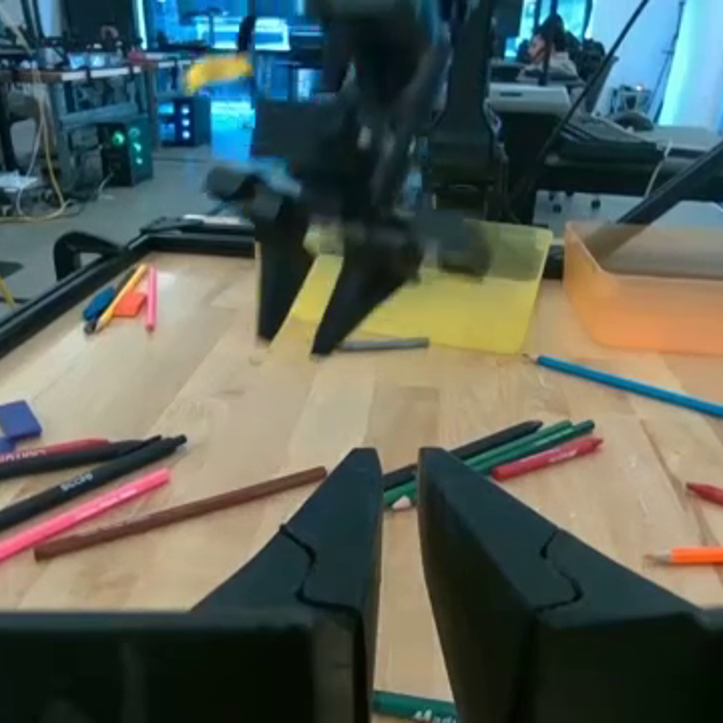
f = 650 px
Were the blue eraser seen at (17, 418) exchanged with an item placed at the very middle of the picture, in which direction, left or right, would the blue eraser seen at (17, 418) be carried?
Right.

If the robot collected items in top-down order as shown in the photo, which of the blue eraser seen at (17, 418) or the pink pencil seen at (29, 539) would be collected earlier?
The blue eraser.

Drag the pink pencil seen at (29, 539) horizontally toward the nearest side edge of the frame. Which of its sides is at the back, left or right?
Right.

Of the two sideways gaps around the blue eraser seen at (17, 418), is the gap to the left border the smaller one?
Yes.

